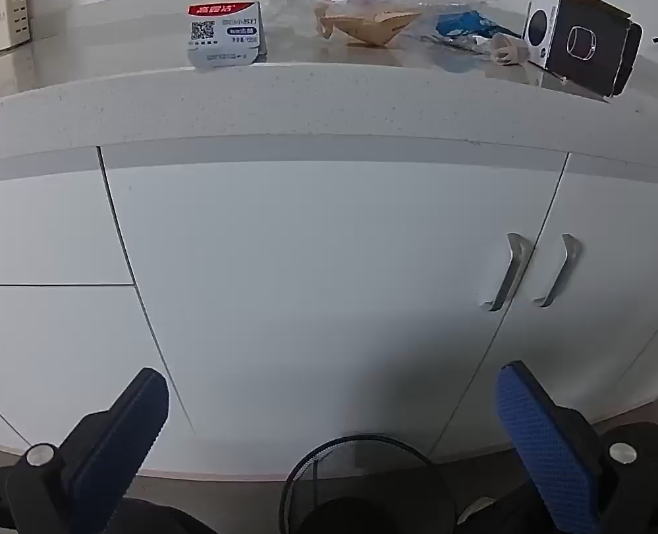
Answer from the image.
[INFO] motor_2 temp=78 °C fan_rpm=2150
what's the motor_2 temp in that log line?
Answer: 78 °C
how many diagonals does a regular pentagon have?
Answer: A regular pentagon has five diagonals.
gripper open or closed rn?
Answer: Open.
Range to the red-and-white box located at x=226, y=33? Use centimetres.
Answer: 21.0 centimetres
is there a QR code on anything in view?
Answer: Yes, there's one.
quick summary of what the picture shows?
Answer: A gripper with blue pads faces white cabinets with metal handles, under a pale countertop holding small packages and a crumpled brown item.
